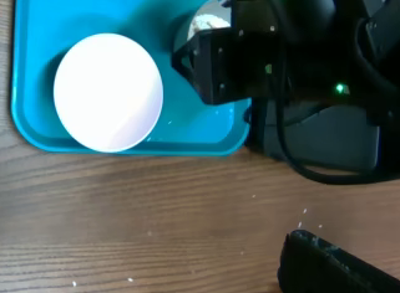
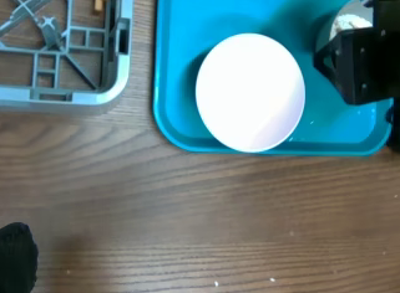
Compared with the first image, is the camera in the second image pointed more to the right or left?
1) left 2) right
1

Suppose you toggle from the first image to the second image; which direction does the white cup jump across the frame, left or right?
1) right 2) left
1

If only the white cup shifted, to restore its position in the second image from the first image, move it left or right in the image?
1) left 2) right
2

